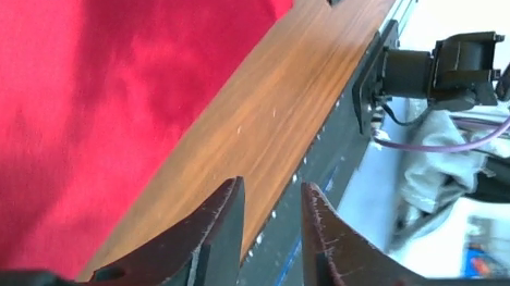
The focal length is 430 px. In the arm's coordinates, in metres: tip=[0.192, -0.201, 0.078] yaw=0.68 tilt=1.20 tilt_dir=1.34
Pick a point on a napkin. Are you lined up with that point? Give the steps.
Napkin: at (70, 49)
Going straight down, the gripper lands at: (121, 157)
Offset right in the image: about -0.019 m
Offset up in the image: about 0.046 m
Image right, in the arm's axes = (cos(yaw), sin(yaw)) = (cos(0.68), sin(0.68)) = (0.778, 0.629)
Image up, in the arm's axes = (-sin(yaw), cos(yaw)) = (-0.629, 0.778)
Move = offset right * image right + offset up * image up = -0.019 * (0.778, 0.629) + 0.046 * (-0.629, 0.778) = (-0.044, 0.024) m
Goal = tip + move = (0.192, -0.201) + (-0.044, 0.024) = (0.148, -0.177) m
Distance to move = sqrt((-0.044)^2 + 0.024^2) = 0.050 m
Lined up (within 0.02 m)? 0.050 >= 0.02, so no
